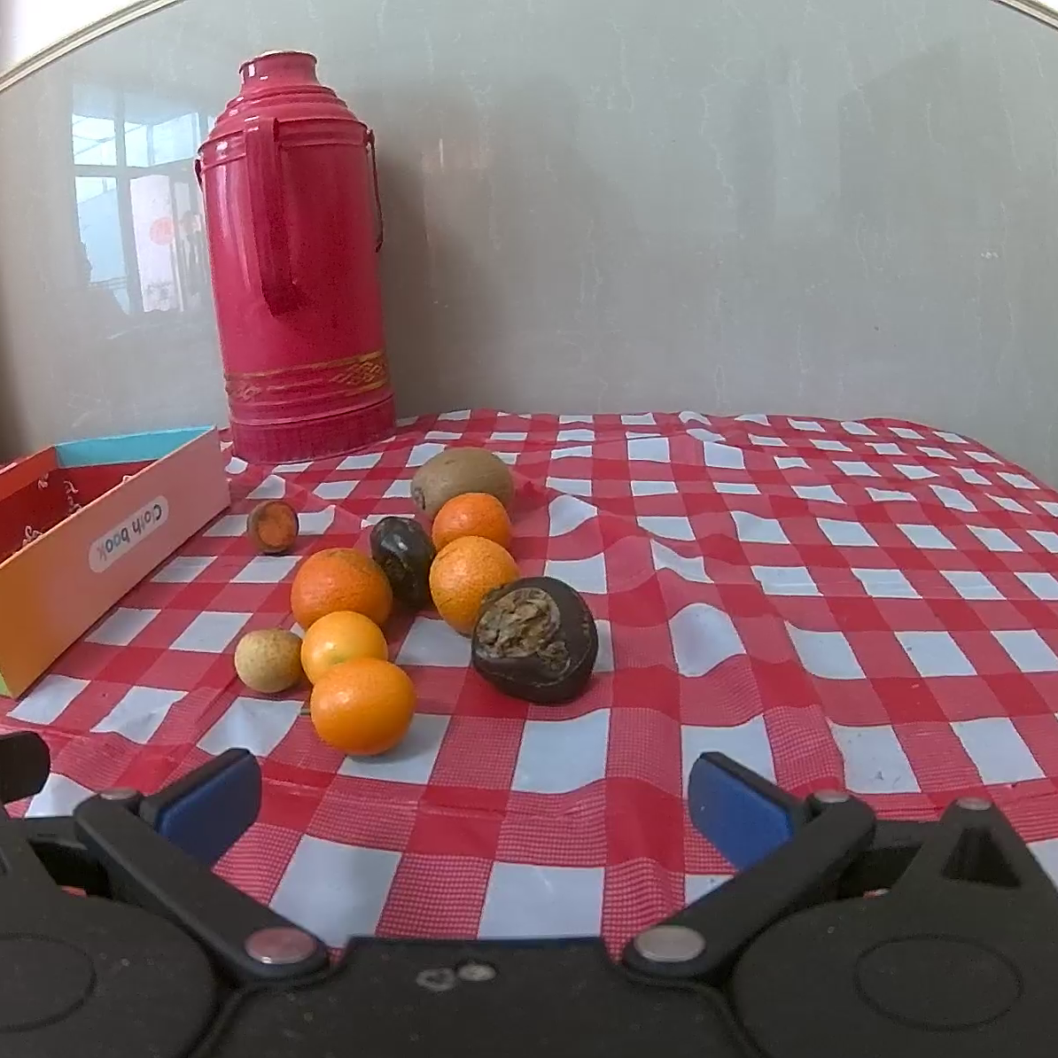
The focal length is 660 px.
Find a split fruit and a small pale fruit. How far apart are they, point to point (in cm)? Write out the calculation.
Split fruit: pixel (536, 636), depth: about 22.2 cm
Small pale fruit: pixel (265, 657), depth: about 23.6 cm
Gap in the image plane: about 9.9 cm
Depth gap = 23.6 - 22.2 = 1.4 cm
Straight-line distance = sqrt(gap in the image plane^2 + depth gap^2) = sqrt(9.9^2 + 1.4^2) = 10.0 cm
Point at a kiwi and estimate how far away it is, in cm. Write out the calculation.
Location: (462, 469)
Edge pixels: (411, 485), (510, 473)
Size in pixels = sqrt((510 - 411)^2 + (485 - 473)^2) = 100 px
True size: about 5.5 cm
Depth = focal length * true size / size in pixels = 660 * 5.5 / 100 = 36.3 cm
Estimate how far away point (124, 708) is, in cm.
24.0
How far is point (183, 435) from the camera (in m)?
0.421
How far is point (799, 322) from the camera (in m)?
0.539
